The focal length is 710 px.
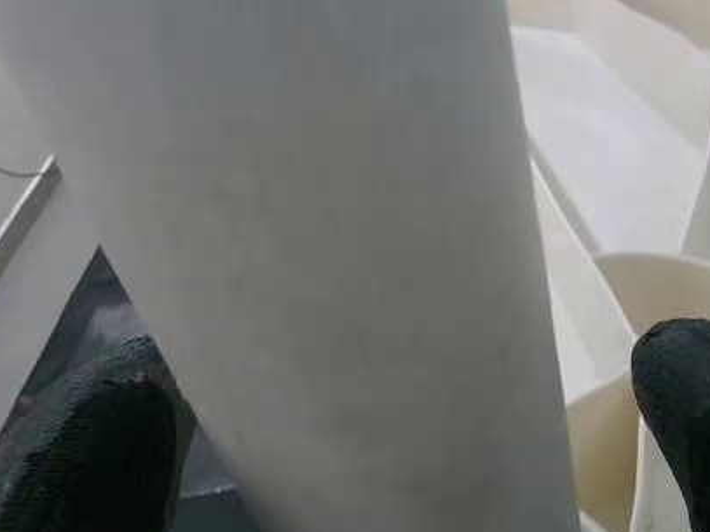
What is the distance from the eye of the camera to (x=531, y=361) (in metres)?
0.07

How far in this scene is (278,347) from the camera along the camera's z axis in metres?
0.06

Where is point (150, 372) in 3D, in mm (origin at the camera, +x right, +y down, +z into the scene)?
(-24, 12, 83)

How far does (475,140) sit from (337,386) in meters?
0.02

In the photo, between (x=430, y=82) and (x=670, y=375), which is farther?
(x=670, y=375)

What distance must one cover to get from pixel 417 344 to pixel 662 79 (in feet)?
1.02

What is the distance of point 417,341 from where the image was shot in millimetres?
60

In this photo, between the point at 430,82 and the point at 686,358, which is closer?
the point at 430,82

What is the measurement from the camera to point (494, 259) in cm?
6.2

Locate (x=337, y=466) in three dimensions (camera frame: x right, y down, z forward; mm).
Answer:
(-2, 19, 67)

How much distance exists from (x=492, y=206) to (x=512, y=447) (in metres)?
0.03

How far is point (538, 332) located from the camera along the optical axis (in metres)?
0.07

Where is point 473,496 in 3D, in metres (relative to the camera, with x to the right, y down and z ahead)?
(0.012, 0.023, 0.071)

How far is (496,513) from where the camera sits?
74 millimetres

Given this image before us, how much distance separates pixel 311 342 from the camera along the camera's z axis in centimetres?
6.0

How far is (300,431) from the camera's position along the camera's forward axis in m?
0.07

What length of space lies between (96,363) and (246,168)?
1.70 inches

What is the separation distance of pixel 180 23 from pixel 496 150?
0.089 ft

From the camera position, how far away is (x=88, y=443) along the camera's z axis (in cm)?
7.2

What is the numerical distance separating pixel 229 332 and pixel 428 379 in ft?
0.06

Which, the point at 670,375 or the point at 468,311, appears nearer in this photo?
the point at 468,311
